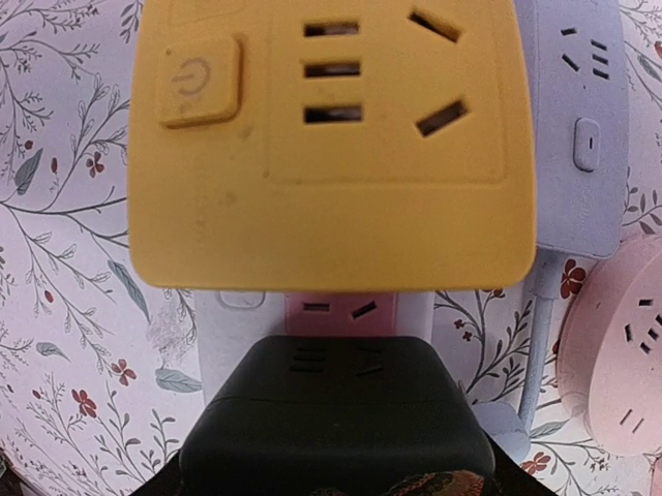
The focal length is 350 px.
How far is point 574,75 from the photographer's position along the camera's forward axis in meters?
0.093

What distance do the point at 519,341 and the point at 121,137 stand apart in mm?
198

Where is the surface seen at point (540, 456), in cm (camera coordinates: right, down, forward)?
(10.4, 10.5, 13.3)

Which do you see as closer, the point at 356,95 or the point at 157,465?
the point at 356,95

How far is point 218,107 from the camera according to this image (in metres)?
0.042

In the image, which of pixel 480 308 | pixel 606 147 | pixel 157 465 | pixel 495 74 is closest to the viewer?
pixel 495 74

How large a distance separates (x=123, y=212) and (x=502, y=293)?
167 mm

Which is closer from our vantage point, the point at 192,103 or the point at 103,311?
the point at 192,103

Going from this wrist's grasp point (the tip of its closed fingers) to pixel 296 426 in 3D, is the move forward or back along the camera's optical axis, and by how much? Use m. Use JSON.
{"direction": "back", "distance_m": 0.040}

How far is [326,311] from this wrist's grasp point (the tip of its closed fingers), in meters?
0.035

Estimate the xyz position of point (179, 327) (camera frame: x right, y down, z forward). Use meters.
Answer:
(-0.067, 0.036, 0.143)

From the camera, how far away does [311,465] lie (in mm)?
47

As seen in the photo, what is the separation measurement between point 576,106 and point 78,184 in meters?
0.216

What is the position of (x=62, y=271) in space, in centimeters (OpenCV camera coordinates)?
(-14.2, 1.3, 14.7)

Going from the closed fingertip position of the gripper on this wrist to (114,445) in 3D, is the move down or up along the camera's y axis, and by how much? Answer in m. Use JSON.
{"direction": "down", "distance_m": 0.063}

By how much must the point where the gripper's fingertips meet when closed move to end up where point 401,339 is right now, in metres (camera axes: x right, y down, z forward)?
(0.018, -0.026, 0.002)

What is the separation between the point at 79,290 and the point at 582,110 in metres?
0.232

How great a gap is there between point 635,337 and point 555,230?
0.192ft

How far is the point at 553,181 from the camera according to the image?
0.098 metres

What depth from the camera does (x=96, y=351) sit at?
14.9 cm

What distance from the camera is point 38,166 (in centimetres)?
14.4

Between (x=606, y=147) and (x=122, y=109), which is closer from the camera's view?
(x=606, y=147)

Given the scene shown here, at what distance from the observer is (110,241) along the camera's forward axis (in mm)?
143

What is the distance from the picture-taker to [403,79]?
1.62 inches

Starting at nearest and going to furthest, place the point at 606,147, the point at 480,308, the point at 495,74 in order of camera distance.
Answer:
1. the point at 495,74
2. the point at 606,147
3. the point at 480,308

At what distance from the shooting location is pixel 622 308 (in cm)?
9.7

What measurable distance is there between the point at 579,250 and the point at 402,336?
6.8 cm
